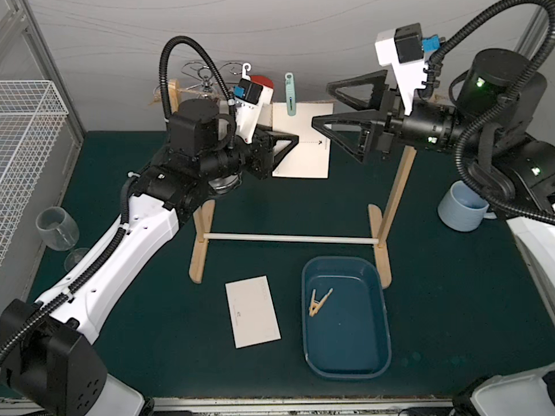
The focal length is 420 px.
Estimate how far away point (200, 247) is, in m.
0.988
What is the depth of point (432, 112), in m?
0.484
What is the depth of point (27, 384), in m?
0.441
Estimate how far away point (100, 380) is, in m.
0.466
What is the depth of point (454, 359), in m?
0.835
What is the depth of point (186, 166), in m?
0.585
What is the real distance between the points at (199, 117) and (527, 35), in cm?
89.2
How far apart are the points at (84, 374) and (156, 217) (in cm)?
18.3
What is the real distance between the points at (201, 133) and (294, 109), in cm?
18.9
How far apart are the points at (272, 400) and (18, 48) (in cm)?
94.2
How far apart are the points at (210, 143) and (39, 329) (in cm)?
30.2
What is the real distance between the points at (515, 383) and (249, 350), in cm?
46.9
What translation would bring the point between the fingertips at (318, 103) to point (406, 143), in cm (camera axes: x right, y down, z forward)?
10.0, 5.4, -3.5
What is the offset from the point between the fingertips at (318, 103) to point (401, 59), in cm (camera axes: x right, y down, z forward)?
7.8, -3.3, -8.6
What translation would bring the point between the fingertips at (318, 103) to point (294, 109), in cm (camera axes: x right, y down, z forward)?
-2.0, -1.5, 15.4
